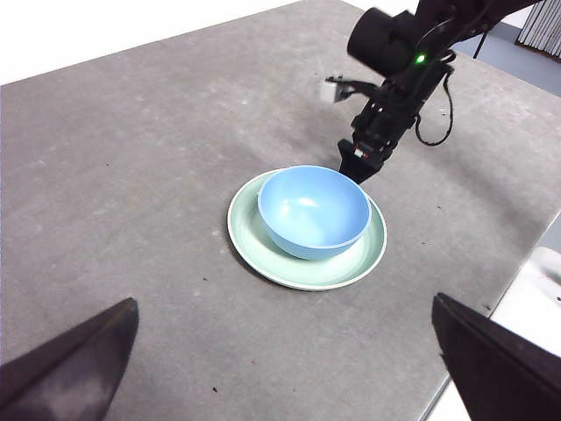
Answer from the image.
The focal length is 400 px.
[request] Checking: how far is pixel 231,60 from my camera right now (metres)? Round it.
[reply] approximately 0.81 metres
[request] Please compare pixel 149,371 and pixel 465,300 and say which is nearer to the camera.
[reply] pixel 149,371
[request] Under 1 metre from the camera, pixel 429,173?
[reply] yes
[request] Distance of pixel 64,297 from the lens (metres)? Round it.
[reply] approximately 0.42 metres
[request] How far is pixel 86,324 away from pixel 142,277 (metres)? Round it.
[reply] approximately 0.36 metres
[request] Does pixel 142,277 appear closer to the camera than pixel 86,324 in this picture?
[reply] no
